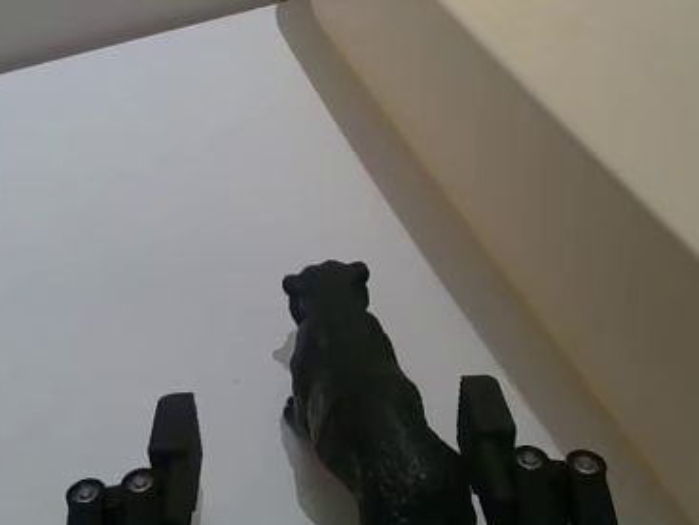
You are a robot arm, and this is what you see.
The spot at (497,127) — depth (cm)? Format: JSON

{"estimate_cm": 19.9}

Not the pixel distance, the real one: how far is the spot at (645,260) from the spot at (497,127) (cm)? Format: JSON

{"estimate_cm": 5.7}

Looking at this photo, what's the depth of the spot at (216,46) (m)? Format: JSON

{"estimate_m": 0.300}

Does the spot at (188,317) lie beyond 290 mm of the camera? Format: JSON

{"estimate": false}

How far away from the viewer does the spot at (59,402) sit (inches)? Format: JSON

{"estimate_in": 7.8}

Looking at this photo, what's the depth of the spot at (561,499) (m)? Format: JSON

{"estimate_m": 0.153}

